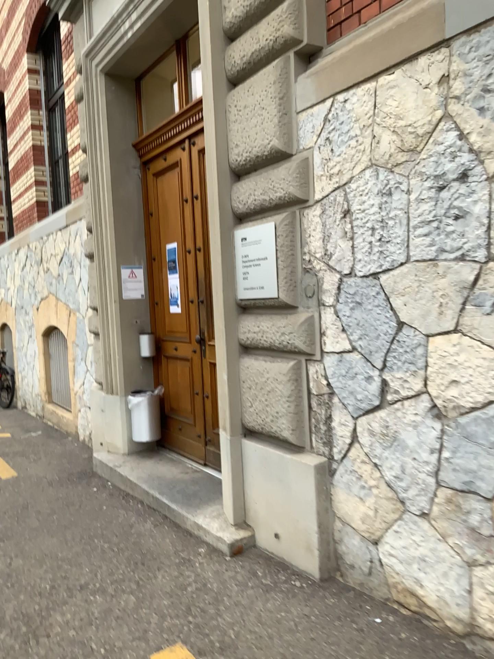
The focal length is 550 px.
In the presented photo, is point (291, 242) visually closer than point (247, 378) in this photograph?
Yes

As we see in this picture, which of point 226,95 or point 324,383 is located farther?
point 226,95

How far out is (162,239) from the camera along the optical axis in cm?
494

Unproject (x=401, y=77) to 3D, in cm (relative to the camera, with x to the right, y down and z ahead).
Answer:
(63, -100, 224)

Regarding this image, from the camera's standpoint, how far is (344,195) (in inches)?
101

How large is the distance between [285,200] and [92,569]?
2347 millimetres

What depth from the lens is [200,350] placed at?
4328 millimetres

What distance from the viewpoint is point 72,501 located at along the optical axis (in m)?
4.29

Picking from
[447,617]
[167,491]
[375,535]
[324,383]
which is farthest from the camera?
[167,491]

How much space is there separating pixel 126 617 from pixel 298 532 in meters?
0.94

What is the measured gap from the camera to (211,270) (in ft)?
10.8

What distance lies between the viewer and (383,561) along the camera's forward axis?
8.25 feet

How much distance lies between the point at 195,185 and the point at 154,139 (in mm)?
877

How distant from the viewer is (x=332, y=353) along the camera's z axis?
8.83 feet

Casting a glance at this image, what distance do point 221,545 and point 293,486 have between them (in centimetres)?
69

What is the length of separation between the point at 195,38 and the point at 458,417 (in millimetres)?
3356

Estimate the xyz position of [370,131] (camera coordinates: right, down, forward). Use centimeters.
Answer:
(54, -83, 240)

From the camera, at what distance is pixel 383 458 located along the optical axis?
247 centimetres

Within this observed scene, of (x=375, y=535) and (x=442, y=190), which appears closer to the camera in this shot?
(x=442, y=190)

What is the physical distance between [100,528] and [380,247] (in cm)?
274

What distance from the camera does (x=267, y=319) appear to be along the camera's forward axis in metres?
3.03

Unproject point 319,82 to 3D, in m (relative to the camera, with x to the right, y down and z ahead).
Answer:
(0.35, -1.16, 2.64)

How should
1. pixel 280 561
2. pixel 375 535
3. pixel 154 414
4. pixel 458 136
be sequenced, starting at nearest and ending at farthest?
pixel 458 136 → pixel 375 535 → pixel 280 561 → pixel 154 414
